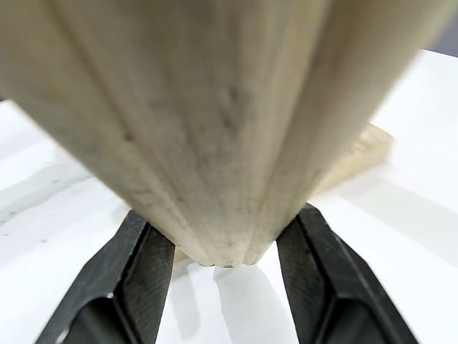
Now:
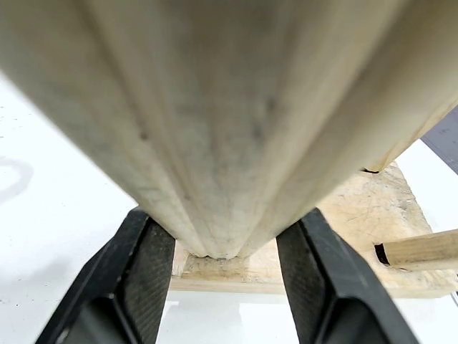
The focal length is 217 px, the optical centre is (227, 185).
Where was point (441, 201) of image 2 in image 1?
[441, 104]
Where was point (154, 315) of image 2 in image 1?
on the gripper
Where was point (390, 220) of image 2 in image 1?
[380, 130]
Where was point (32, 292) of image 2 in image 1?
hidden
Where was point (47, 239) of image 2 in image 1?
hidden
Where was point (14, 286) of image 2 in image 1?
hidden
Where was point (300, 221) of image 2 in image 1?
on the gripper
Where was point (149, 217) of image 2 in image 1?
on the gripper
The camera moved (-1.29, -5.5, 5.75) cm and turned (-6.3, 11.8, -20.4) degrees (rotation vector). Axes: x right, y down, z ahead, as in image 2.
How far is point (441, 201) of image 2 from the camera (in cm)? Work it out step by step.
Same point in image 1: (441, 104)
Lens distortion: small
Without the rotation = (441, 104) rotated by (6.3, -11.8, 20.4) degrees = (387, 155)
Parallax in x = 387 − 441 = -54 px
Pixels from centre = 387 − 227 = 160 px
Depth = (focal length × move right − pixels from centre × move ahead) ÷ parallax = (217 × (-1.29) − 160 × 5.75) ÷ (-54) = (-279.93 − 920) ÷ (-54) = -1199.93 ÷ (-54) = 22.2 cm
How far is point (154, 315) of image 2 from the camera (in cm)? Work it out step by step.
Same point in image 1: it moves with the camera, so can't triangulate
Depth ≈ 7.0 cm
